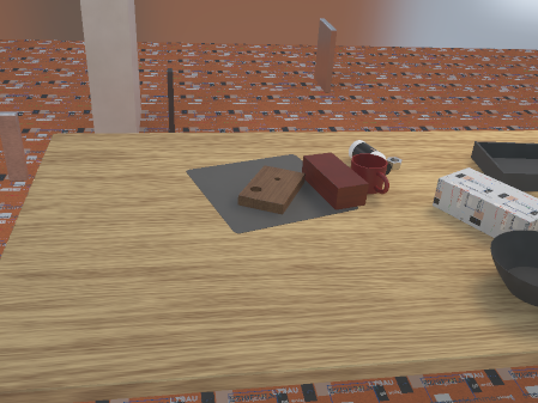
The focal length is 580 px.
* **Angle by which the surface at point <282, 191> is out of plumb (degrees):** 89
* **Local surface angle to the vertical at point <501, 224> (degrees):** 0
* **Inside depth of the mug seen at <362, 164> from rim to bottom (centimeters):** 5.6
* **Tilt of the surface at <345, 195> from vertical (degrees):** 0
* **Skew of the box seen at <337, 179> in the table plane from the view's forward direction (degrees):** 24
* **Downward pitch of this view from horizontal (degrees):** 28
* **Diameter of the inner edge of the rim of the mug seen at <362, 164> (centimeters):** 7.1
